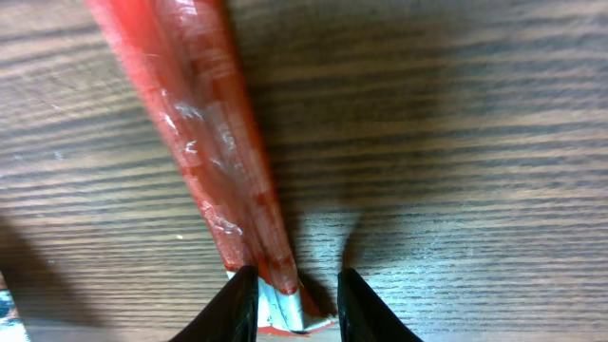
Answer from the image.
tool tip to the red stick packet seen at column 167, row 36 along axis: 8 mm
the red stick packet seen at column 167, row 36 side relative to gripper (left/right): Left
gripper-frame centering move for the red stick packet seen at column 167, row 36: 32 mm to the left and 70 mm up
